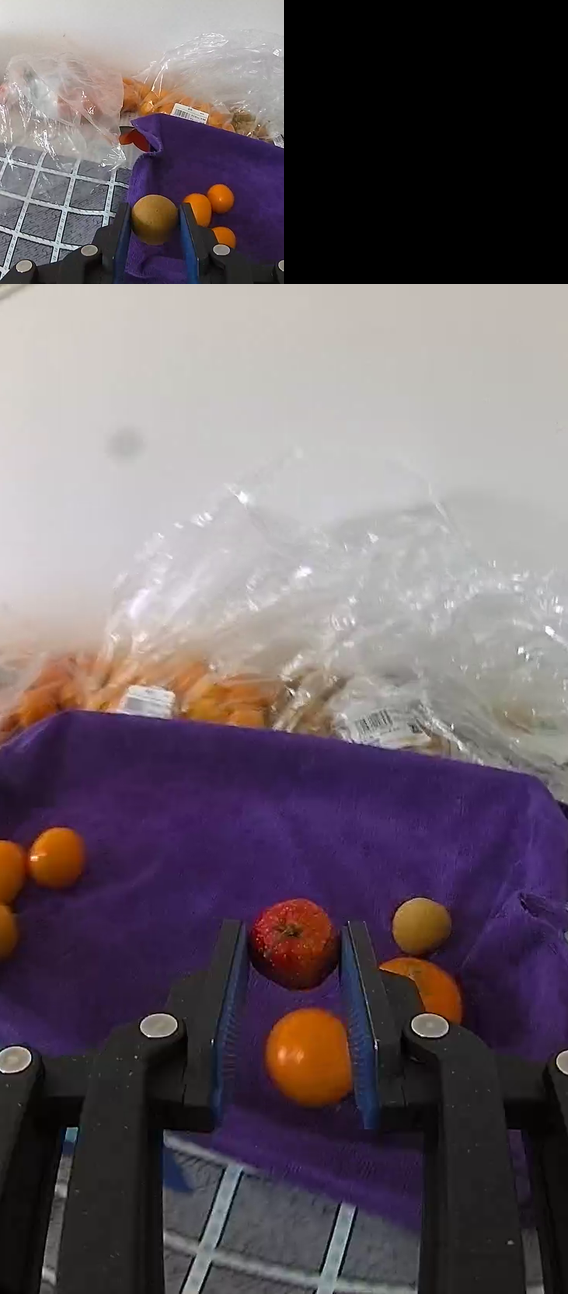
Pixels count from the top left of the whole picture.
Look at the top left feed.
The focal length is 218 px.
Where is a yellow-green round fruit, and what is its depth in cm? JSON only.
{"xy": [154, 220], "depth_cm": 10.5}
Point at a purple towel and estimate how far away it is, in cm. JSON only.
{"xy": [246, 163], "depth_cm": 31.2}
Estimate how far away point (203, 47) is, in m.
0.314
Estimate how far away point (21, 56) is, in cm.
25.9
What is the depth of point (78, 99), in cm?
25.2
